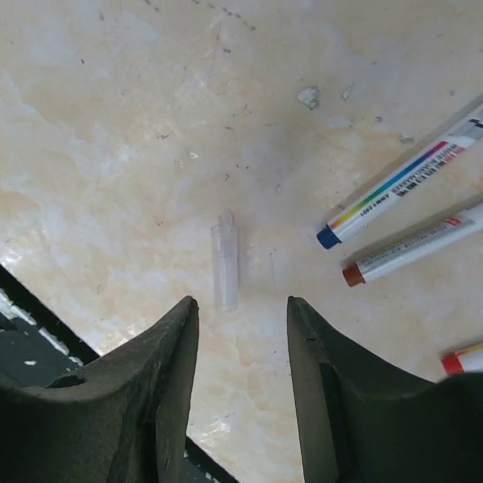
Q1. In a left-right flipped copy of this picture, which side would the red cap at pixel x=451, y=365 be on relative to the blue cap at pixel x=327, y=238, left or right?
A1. Left

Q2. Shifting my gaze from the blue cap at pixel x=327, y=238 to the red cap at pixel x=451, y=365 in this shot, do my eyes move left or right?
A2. Right

